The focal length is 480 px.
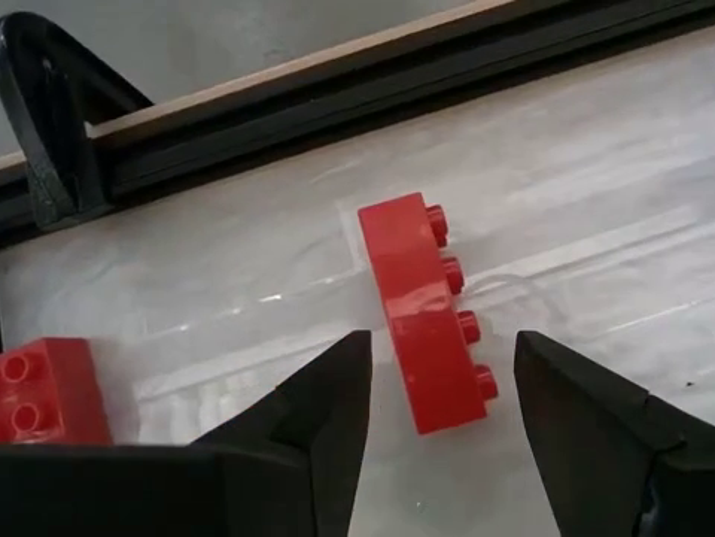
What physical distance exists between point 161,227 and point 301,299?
0.206 feet

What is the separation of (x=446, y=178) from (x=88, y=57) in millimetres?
149

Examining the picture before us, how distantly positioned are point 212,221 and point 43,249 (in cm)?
7.1

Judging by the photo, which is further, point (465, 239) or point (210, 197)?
point (210, 197)

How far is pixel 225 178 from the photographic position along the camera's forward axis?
188 mm

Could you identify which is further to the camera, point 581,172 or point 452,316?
point 581,172

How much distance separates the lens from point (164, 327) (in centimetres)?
18.1

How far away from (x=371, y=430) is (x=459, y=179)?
92 mm

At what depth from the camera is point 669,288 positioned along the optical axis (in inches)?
5.97

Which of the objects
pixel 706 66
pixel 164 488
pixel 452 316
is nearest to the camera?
pixel 164 488

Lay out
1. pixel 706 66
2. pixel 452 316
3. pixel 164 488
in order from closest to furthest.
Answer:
1. pixel 164 488
2. pixel 452 316
3. pixel 706 66

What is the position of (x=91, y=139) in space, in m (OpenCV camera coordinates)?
(-0.095, -0.046, 0.177)

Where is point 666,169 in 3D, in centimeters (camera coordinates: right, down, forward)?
(10.6, -3.4, 15.8)

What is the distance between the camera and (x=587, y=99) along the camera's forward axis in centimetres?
16.7

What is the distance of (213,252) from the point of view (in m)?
0.183

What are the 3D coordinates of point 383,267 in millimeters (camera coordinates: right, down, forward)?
(8, 0, 143)

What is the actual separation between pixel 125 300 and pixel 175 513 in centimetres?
16.5

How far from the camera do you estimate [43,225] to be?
0.172 meters

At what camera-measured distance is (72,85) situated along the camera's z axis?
185mm

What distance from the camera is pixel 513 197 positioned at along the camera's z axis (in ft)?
0.546

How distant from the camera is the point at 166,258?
18.6 cm

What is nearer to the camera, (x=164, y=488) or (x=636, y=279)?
(x=164, y=488)
